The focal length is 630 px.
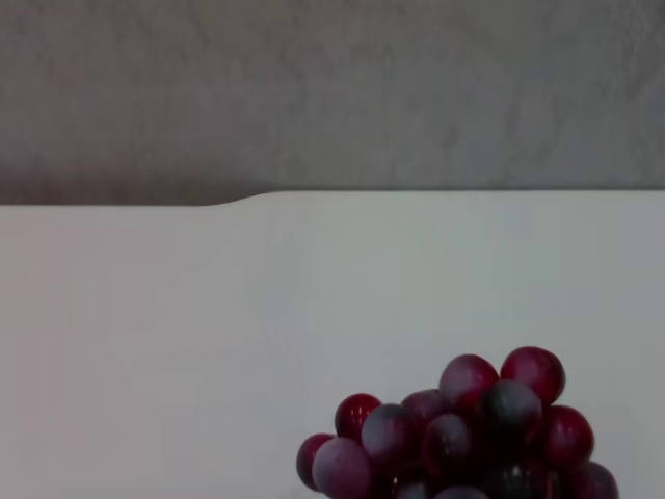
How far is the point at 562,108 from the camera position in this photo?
43.9 centimetres

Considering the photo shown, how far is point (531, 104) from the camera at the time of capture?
1.437ft

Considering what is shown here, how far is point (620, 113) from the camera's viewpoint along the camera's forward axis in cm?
43.9

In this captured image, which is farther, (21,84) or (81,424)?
(21,84)

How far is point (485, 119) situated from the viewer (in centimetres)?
44.5

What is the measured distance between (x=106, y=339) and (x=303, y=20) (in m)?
0.238

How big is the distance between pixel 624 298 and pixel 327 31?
0.248 meters

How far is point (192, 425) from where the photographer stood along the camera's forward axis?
0.277 meters

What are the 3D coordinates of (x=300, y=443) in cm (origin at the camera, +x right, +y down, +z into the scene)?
(-1.6, 8.2, 26.8)

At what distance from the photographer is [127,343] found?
1.065 ft

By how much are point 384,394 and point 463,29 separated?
0.251 metres

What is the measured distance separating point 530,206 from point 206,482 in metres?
0.294

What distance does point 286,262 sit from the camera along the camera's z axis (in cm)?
38.6

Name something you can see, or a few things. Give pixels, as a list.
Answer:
- grape [468, 426]

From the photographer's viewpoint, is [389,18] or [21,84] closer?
[389,18]

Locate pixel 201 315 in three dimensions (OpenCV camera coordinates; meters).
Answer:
(-0.075, 0.035, 0.343)

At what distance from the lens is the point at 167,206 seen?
498mm

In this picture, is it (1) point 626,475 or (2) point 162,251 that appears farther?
(2) point 162,251
